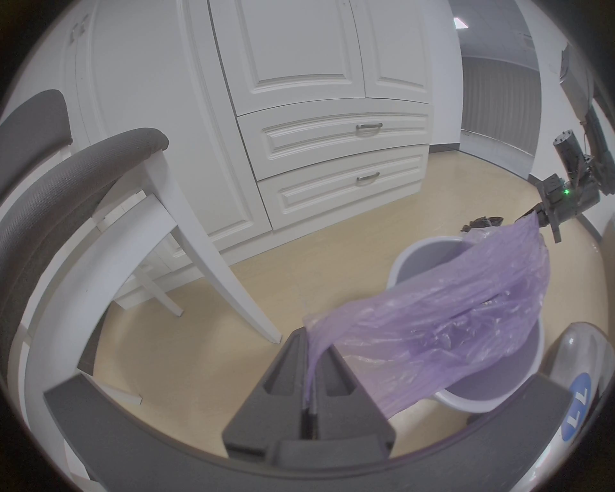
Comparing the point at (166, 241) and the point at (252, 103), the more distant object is the point at (166, 241).
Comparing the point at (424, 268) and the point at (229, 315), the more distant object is the point at (229, 315).
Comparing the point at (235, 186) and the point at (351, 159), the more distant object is the point at (351, 159).
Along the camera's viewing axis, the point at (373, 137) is 49 cm out.
